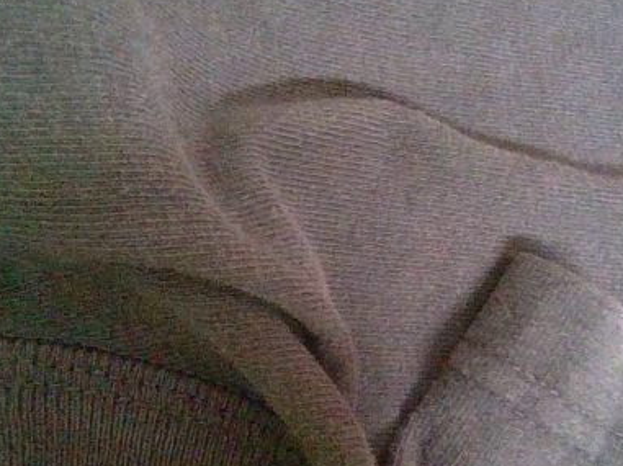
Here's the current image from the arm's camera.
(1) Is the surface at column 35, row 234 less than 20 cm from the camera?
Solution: Yep.
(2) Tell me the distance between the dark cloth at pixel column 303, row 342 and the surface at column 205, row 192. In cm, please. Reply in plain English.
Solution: From the dark cloth at pixel column 303, row 342 to the surface at column 205, row 192 it is 2.7 cm.
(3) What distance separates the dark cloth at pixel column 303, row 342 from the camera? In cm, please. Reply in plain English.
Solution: The range from the camera to the dark cloth at pixel column 303, row 342 is 9.9 cm.
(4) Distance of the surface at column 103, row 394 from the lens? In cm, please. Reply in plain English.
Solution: From the lens, the surface at column 103, row 394 is about 9.3 cm away.
